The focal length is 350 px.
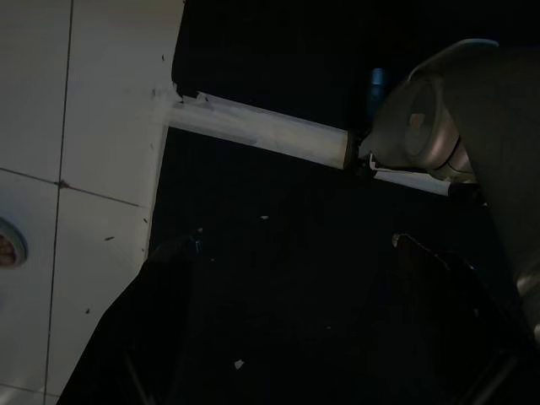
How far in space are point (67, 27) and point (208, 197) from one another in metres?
0.372

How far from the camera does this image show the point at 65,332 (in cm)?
78.8

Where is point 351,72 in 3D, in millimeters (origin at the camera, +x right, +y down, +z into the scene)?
(125, -221, 589)

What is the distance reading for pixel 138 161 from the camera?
646mm

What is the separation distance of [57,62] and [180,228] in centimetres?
36.2

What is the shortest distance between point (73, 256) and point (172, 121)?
373 millimetres

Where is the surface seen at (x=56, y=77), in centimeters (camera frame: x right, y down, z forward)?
(-38.9, -21.7, 59.4)

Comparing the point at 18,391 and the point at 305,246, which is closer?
the point at 305,246

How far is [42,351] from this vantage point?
80.1 cm

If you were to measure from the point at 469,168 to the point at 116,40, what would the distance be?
58.3 cm

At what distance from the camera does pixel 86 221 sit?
0.695 meters

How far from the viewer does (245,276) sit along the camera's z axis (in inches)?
28.52

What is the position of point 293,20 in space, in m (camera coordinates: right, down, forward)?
(0.024, -0.296, 0.562)

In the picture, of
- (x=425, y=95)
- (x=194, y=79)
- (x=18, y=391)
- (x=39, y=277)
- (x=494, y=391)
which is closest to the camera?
(x=494, y=391)

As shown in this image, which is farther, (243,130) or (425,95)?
(243,130)

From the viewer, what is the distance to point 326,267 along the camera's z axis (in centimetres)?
71.7

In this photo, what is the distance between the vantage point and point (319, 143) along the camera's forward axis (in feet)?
2.067

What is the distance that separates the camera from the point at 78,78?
1.959ft

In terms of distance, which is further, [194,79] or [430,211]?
[430,211]

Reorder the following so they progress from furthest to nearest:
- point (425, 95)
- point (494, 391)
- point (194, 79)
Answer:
point (194, 79)
point (425, 95)
point (494, 391)

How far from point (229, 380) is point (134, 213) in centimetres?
45.8

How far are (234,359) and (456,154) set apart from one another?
72.4 cm

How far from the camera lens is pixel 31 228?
2.300ft
